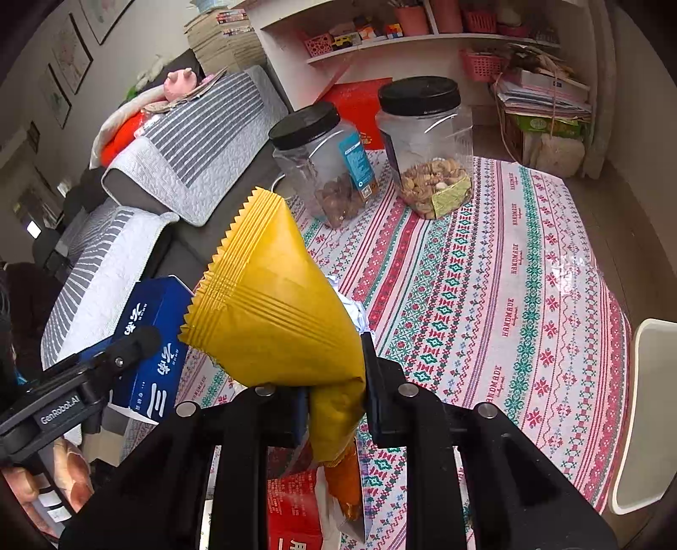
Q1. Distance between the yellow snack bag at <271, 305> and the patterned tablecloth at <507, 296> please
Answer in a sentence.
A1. The estimated distance from the patterned tablecloth at <507, 296> to the yellow snack bag at <271, 305> is 25.1 cm.

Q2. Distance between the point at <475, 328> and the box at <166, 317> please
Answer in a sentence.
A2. The estimated distance from the box at <166, 317> to the point at <475, 328> is 26.5 cm.

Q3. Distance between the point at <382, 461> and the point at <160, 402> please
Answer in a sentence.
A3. The estimated distance from the point at <160, 402> to the point at <382, 461> is 18.5 cm.

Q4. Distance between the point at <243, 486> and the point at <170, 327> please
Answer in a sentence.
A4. The estimated distance from the point at <170, 327> to the point at <243, 486> is 14.6 cm.

